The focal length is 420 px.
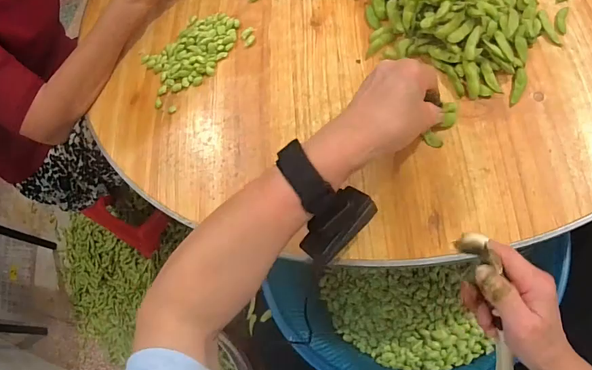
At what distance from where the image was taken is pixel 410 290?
554 millimetres

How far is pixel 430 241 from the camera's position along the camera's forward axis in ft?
1.230

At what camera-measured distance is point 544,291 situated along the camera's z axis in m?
0.274

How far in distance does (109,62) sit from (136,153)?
0.552 feet

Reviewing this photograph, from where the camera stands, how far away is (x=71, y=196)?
2.741ft

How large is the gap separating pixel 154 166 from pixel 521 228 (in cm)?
42.4

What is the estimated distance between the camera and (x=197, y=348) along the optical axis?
0.946 ft

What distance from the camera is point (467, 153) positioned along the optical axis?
0.391m

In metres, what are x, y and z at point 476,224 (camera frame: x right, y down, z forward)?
(0.170, 0.037, 0.367)

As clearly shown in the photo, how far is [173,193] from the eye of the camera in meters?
0.482

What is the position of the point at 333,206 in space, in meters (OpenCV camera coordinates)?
(0.030, 0.017, 0.327)

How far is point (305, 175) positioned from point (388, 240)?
11.7 centimetres

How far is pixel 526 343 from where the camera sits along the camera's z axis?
10.55 inches

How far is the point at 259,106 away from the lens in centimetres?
48.3

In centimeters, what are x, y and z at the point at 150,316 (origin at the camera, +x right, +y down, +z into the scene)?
(-11.5, 9.6, 29.3)

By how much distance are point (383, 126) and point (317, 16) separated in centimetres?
25.2
